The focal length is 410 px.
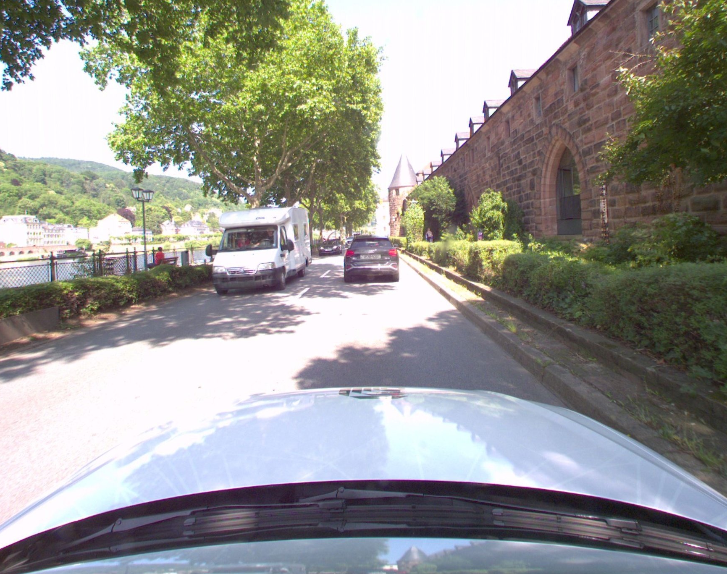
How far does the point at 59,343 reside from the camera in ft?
23.1

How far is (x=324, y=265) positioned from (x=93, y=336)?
47.4 ft

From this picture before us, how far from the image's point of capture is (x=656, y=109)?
223 inches

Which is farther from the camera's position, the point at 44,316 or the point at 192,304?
the point at 192,304

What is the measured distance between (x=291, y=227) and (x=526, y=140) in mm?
15193

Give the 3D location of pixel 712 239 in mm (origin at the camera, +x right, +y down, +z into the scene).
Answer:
(9035, -1250, 10425)

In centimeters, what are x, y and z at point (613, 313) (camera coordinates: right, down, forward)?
(264, 26, 436)

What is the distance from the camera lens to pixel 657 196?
12.2 metres

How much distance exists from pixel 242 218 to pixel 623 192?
1302 centimetres

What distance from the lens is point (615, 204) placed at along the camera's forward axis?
1439 cm

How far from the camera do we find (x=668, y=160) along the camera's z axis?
7.02m

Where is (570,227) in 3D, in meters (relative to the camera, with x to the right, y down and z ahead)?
(9.73, -2.79, 18.92)

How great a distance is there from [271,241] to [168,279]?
3.22 metres

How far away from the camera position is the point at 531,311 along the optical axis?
5797mm

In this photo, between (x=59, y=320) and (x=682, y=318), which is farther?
(x=59, y=320)

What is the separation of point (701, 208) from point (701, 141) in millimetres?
6094

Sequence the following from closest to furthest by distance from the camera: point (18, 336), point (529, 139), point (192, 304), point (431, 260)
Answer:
1. point (18, 336)
2. point (192, 304)
3. point (431, 260)
4. point (529, 139)

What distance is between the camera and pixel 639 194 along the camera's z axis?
13047 mm

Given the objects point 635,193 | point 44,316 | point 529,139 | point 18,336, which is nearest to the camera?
point 18,336

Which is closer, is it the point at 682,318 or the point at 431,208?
the point at 682,318

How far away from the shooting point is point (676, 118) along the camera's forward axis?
18.6 feet

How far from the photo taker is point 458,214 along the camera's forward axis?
35.4 metres

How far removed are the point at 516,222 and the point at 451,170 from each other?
2074cm
